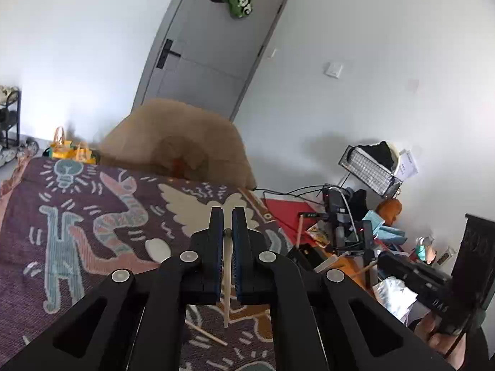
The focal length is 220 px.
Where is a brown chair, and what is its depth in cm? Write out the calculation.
Location: (174, 140)
Edges: (113, 128), (246, 152)
Apparent size = √((246 - 113)² + (152 - 128)²) = 135 px
True size ≈ 48.7 cm
Distance from the camera = focal length · true size / apparent size = 220 · 48.7 / 135 = 79.4 cm
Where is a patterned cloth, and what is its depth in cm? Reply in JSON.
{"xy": [81, 230], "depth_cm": 33.1}
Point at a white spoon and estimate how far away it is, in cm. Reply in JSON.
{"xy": [157, 248], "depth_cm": 36.4}
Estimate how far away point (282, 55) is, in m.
1.521
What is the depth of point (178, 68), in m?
1.591
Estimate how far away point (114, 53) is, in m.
1.351
